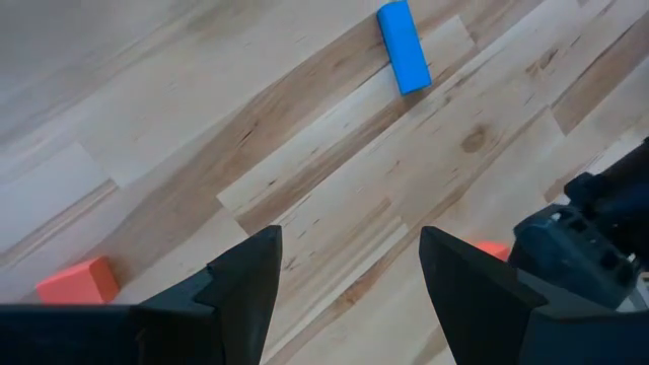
Given point [188, 243] and point [457, 99], return the one closer to the camera.
point [188, 243]
Is point [378, 248] nearer to the point the photo was taken from than point [221, 189]? Reply YES or NO.
NO
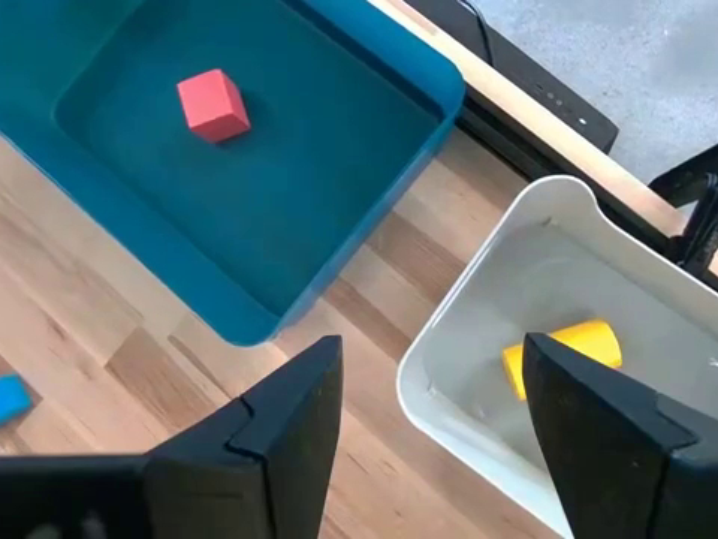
Given point [374, 309] and point [648, 50], return the one closer to the camera.
point [374, 309]
Is point [714, 271] nearer to the point the photo was taken from than point [117, 120]? Reply YES or NO.
YES
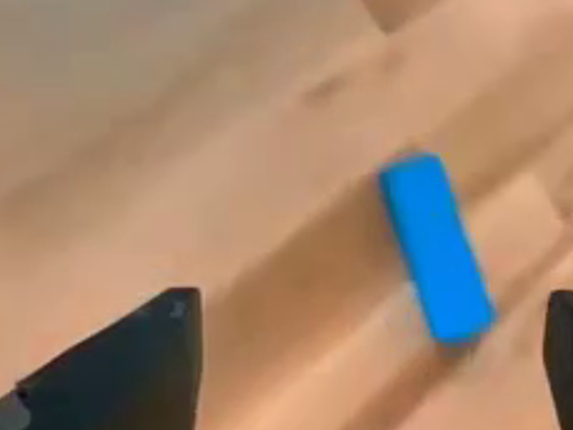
Given point [554, 386] and point [146, 63], return the one closer to the camera.
point [554, 386]
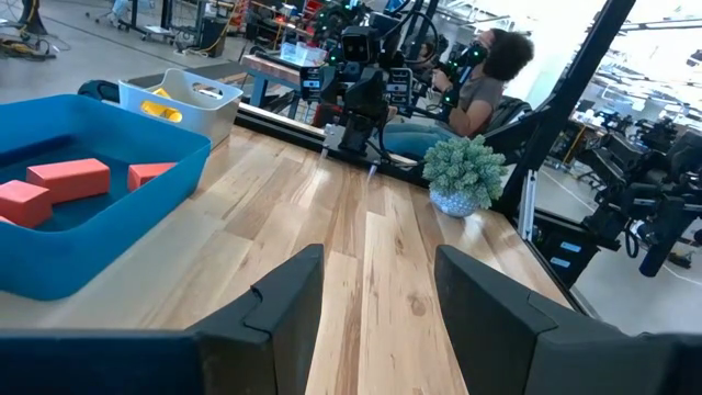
Given point [653, 285] and point [530, 82], return the one closer to the camera.
point [653, 285]
